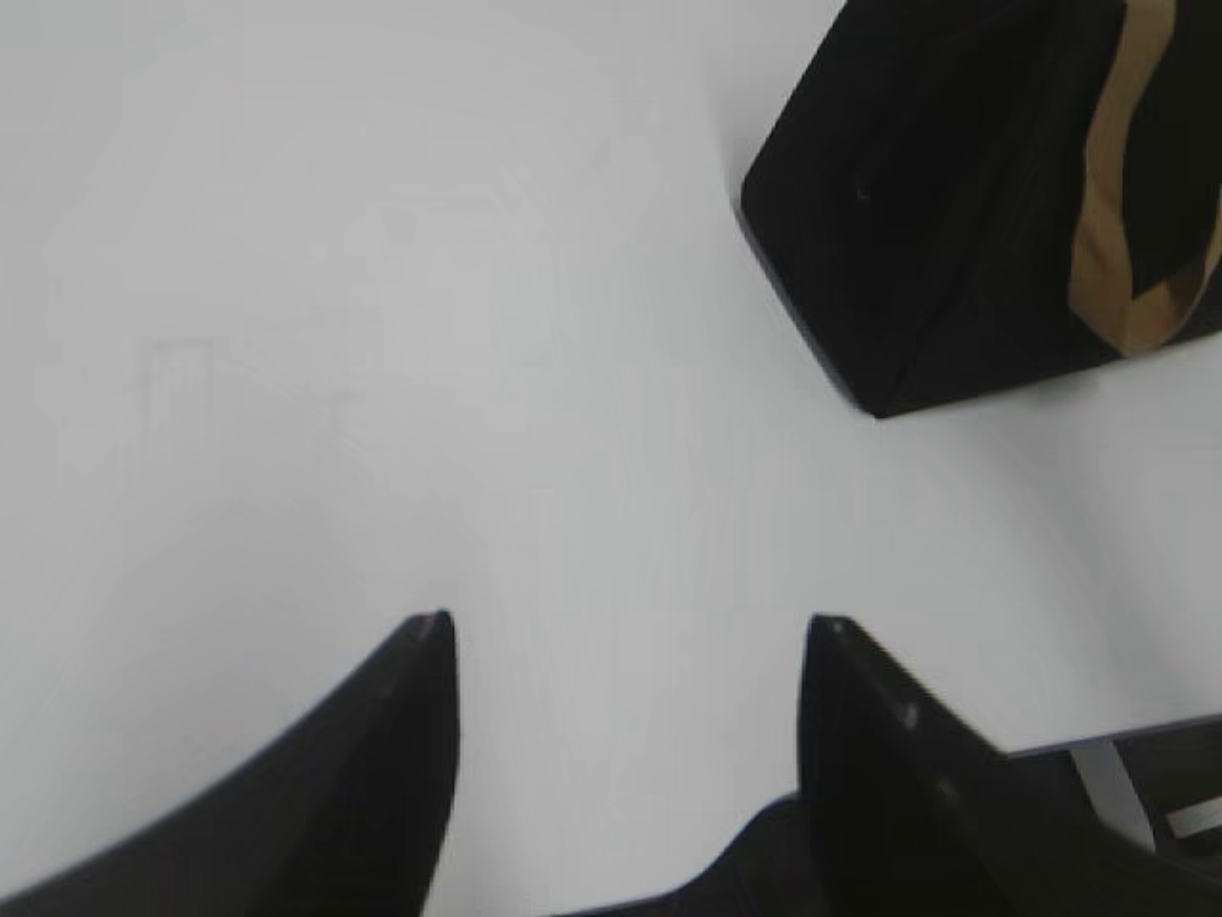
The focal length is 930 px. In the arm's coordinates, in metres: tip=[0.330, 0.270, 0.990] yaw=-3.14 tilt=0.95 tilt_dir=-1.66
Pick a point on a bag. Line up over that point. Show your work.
Bag: pixel (974, 213)
Spot straight below the gripper: (535, 904)
Error right in the image ≈ 0.128 m
Error up in the image ≈ 0.198 m
Image right, in the arm's axes = (cos(yaw), sin(yaw)) = (cos(-3.14), sin(-3.14)) = (-1.000, -0.002)
Image up, in the arm's axes = (-sin(yaw), cos(yaw)) = (0.002, -1.000)
Move = error right · image right + error up · image up = 0.128 · (-1.000, -0.002) + 0.198 · (0.002, -1.000) = (-0.128, -0.198) m
New position = tip + move = (0.330, 0.270) + (-0.128, -0.198) = (0.202, 0.072) m
Distance to move = √((-0.128)² + (-0.198)²) = 0.236 m
Lined up already (within 0.02 m)? 0.236 ≥ 0.02, so no
